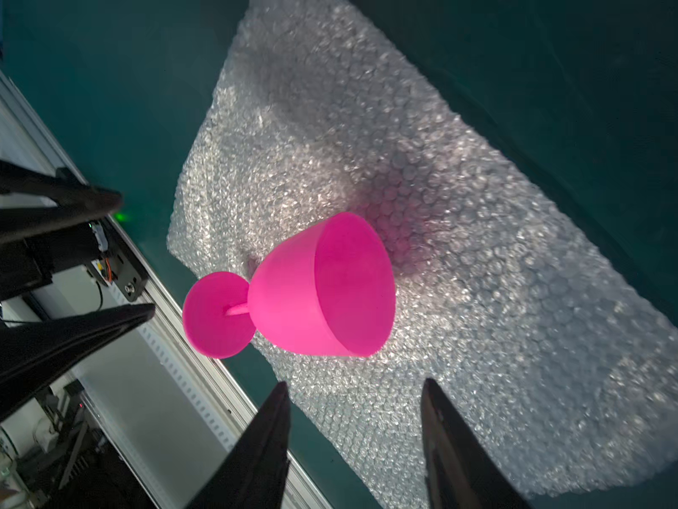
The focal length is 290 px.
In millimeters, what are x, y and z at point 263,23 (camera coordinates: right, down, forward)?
(-55, -158, 205)

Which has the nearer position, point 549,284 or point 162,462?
point 549,284

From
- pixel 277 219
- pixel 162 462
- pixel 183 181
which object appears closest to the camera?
pixel 277 219

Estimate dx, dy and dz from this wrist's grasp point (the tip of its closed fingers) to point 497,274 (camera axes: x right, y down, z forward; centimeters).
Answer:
(9.9, -3.6, 8.4)

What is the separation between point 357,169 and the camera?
204mm

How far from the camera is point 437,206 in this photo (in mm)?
185

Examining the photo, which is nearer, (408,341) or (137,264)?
(408,341)

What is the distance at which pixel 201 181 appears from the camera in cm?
28.6

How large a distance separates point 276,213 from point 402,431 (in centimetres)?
21.4

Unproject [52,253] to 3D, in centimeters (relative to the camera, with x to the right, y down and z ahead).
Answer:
(-35.7, -0.2, 36.6)

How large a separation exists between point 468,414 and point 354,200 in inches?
6.99

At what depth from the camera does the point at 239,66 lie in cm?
22.6

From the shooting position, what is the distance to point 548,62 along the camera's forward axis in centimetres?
14.2

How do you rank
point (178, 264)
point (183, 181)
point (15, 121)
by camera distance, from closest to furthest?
point (183, 181) < point (178, 264) < point (15, 121)

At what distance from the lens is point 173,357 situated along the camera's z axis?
0.44m

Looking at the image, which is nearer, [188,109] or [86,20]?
[188,109]

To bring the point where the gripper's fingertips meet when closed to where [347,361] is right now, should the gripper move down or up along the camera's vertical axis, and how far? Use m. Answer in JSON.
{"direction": "down", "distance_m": 0.043}

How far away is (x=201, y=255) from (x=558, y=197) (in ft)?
1.07

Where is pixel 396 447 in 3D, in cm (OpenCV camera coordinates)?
(5.4, 16.7, 26.9)

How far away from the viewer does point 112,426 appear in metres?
0.67

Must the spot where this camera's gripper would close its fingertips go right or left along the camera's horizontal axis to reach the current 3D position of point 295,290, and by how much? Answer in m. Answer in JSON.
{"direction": "left", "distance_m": 0.028}

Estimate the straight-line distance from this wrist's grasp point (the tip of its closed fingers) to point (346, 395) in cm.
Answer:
20.0

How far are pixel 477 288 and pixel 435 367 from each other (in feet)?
0.23

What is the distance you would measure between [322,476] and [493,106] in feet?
1.27

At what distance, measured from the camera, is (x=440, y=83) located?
0.542ft

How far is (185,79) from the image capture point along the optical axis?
0.26m

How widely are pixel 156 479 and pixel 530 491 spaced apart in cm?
72.6
